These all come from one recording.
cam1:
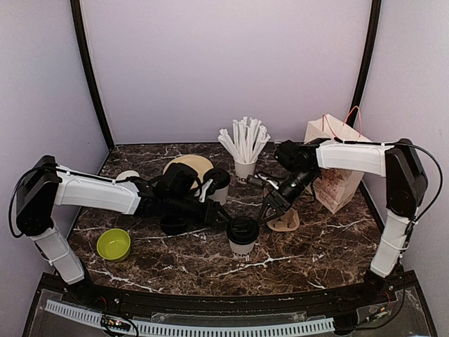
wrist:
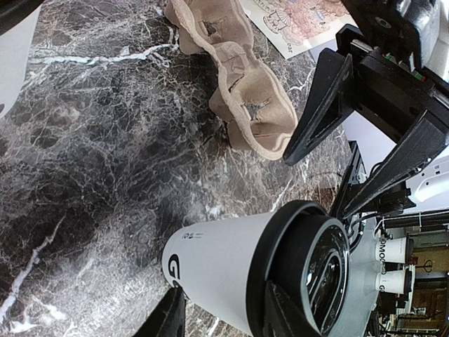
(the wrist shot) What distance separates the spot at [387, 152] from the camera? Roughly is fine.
56 centimetres

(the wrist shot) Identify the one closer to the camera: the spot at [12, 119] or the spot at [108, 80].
the spot at [12, 119]

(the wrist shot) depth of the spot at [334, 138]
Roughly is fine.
47 centimetres

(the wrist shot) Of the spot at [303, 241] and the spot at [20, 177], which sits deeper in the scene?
the spot at [20, 177]

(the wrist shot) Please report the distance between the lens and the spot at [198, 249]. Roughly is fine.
14 centimetres

